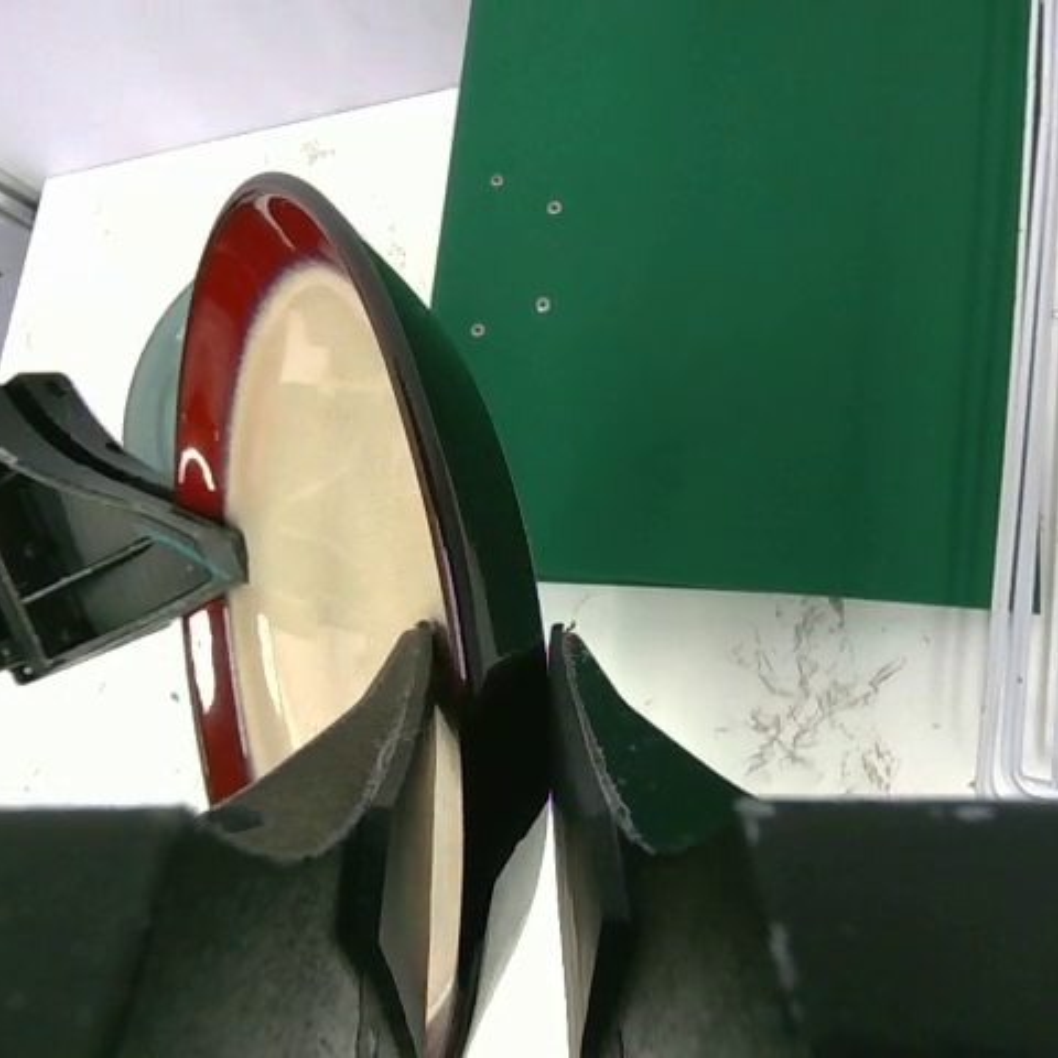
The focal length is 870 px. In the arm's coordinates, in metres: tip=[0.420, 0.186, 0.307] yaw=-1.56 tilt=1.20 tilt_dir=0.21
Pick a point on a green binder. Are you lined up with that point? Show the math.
Green binder: at (724, 292)
Where the gripper would land if lowered straight down: (788, 734)
Gap right in the picture ≈ -0.001 m
Gap up in the picture ≈ 0.202 m
Picture right, in the arm's axes = (cos(yaw), sin(yaw)) = (cos(-1.56), sin(-1.56)) = (0.011, -1.000)
Picture up, in the arm's axes = (-sin(yaw), cos(yaw)) = (1.000, 0.011)
Move = gap right * picture right + gap up * picture up = -0.001 * (0.011, -1.000) + 0.202 * (1.000, 0.011) = (0.202, 0.003) m
Goal = tip + move = (0.420, 0.186) + (0.202, 0.003) = (0.622, 0.189) m
Length of the move = sqrt(0.202^2 + 0.003^2) = 0.202 m
Lined up (within 0.02 m)? 0.202 >= 0.02, so no
